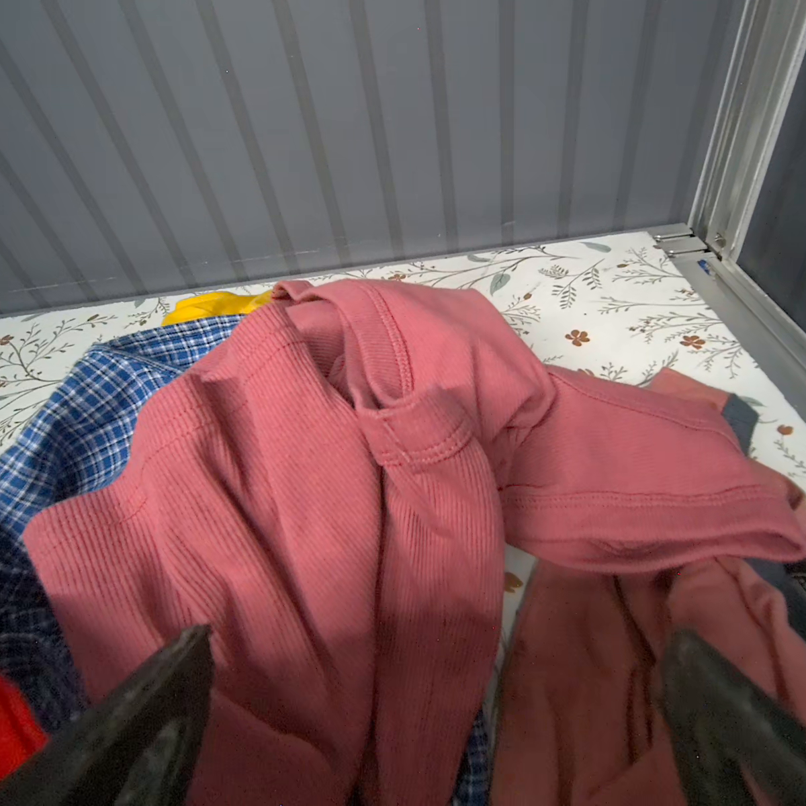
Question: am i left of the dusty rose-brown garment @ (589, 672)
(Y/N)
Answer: Y

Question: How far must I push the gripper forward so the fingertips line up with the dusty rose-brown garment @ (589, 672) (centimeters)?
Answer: 4.4 cm

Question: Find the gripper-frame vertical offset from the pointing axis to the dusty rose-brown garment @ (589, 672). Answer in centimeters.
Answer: 7.5 cm down

